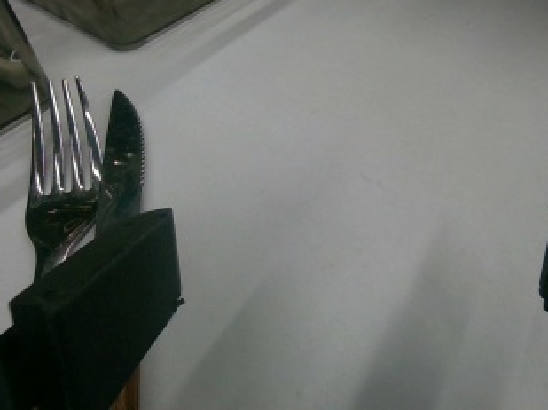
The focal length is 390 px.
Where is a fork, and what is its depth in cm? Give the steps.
Position in the image: (59, 215)
Edges: (30, 176), (99, 179)
Apparent span = √((99 − 30)² + (179 − 176)²) = 69 px
Real span ≈ 2.4 cm
Depth = focal length × real span ÷ apparent span = 390 × 2.4 ÷ 69 = 13.6 cm
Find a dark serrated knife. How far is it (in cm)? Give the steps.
Position in the image: (119, 201)
Edges: (103, 161), (145, 166)
Apparent span = √((145 − 103)² + (166 − 161)²) = 42 px
Real span ≈ 1.6 cm
Depth = focal length × real span ÷ apparent span = 390 × 1.6 ÷ 42 = 14.9 cm
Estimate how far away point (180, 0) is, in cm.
19.8
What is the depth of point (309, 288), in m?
0.130
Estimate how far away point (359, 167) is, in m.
0.164
